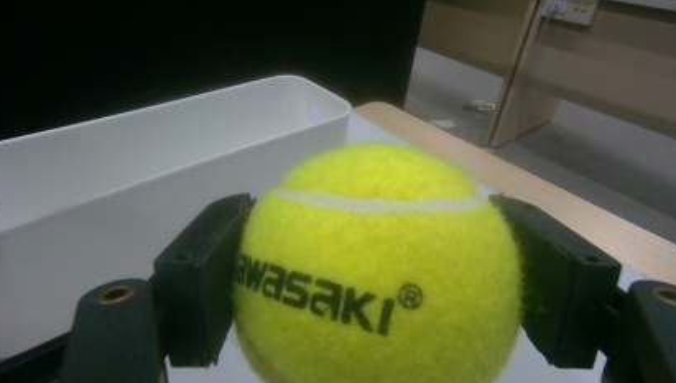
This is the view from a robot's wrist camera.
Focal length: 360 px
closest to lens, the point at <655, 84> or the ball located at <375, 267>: ball located at <375, 267>
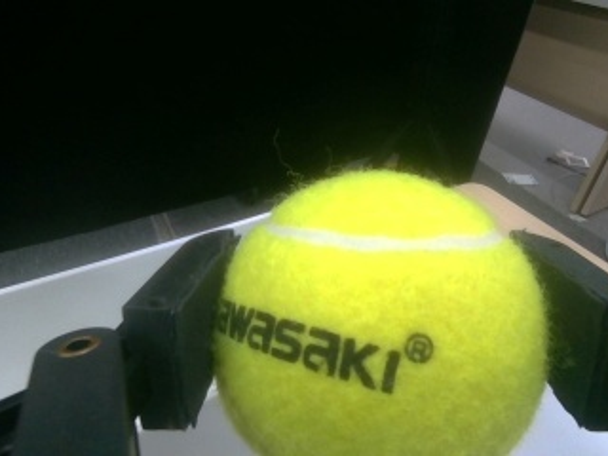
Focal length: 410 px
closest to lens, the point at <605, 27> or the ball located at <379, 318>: ball located at <379, 318>
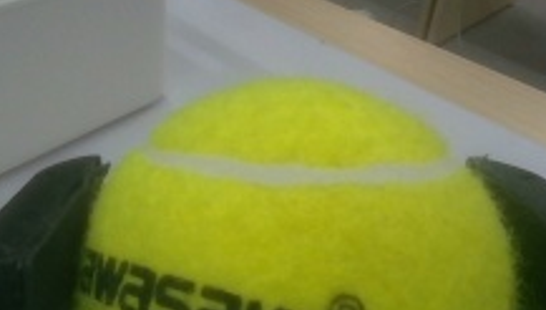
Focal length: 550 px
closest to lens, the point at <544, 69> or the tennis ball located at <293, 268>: tennis ball located at <293, 268>
